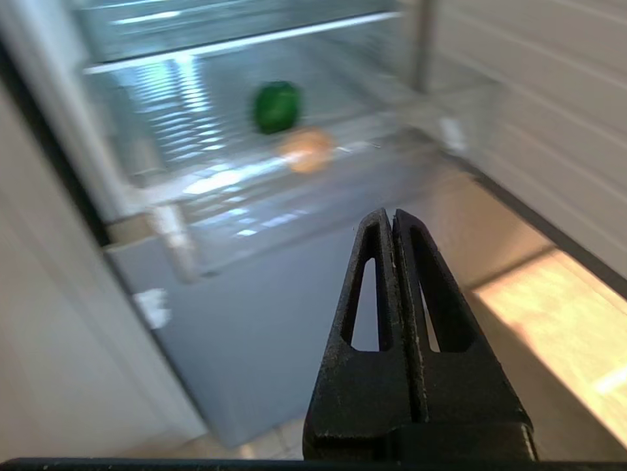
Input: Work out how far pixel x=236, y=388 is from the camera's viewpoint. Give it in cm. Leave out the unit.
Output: 97.3
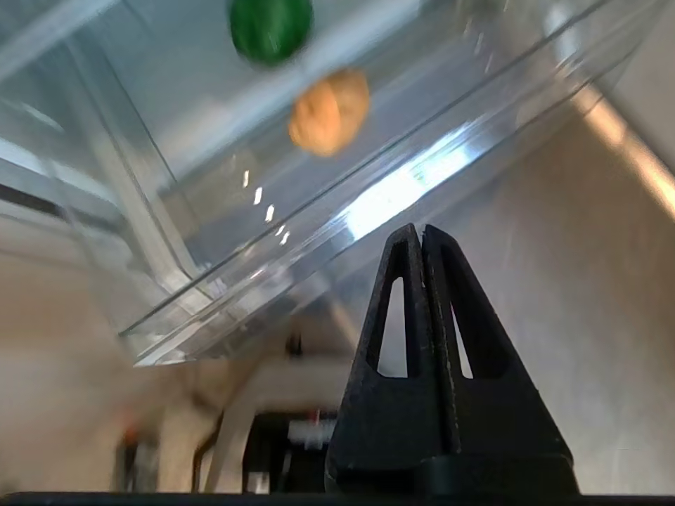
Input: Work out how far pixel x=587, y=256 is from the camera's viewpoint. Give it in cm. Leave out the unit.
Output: 114.6
